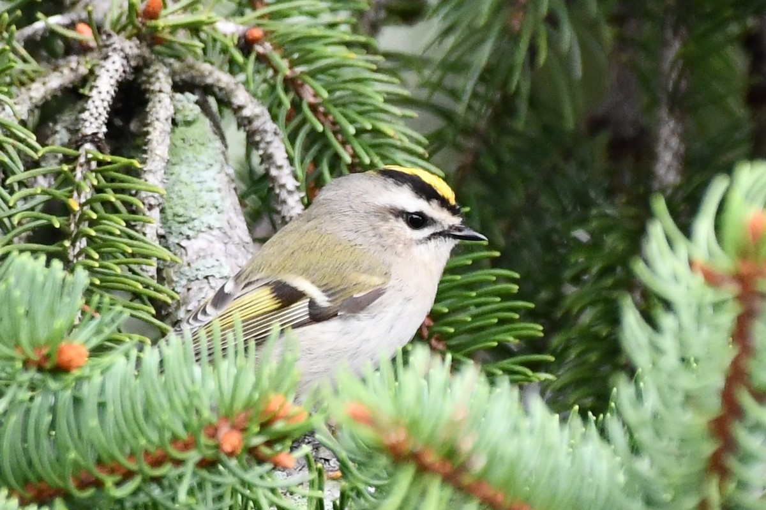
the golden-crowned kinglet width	3cm
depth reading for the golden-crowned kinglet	29cm
